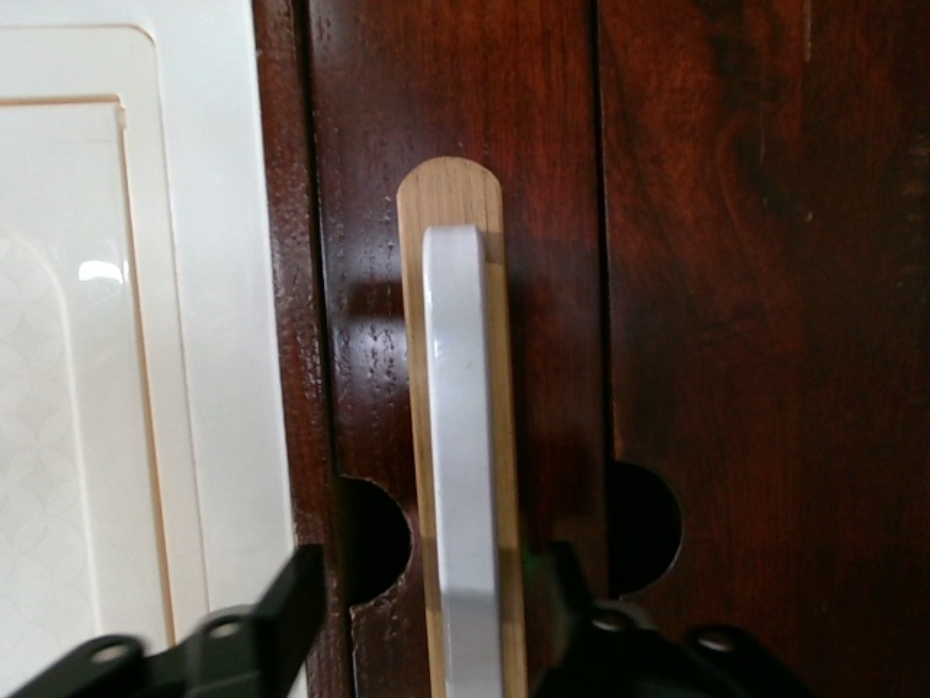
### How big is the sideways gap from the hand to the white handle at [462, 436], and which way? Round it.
Right: 1 cm.

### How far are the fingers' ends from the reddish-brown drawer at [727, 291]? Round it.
11 cm.

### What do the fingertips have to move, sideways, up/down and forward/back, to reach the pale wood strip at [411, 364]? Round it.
Left: 0 cm, up: 5 cm, forward: 0 cm.

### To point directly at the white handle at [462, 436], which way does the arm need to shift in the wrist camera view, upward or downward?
Up.

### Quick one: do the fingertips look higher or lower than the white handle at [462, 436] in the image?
Lower.

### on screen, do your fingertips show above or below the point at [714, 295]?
Below.

